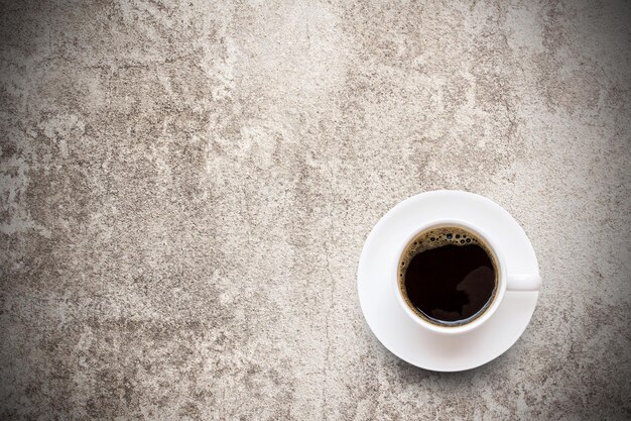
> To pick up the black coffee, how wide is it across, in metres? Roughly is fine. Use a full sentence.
From the image, the width of the black coffee is estimated at 0.08 metres.
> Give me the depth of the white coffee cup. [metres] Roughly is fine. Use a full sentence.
The z-distance from the camera to the white coffee cup is 0.56 metres.
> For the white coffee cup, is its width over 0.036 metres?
Yes
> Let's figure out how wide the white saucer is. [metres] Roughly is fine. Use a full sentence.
The real width of the white saucer is roughly 0.15 metres.
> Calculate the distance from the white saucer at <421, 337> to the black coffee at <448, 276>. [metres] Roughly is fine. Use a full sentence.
The black coffee at <448, 276> lies at a distance from the white saucer at <421, 337> of about 0.06 metres.
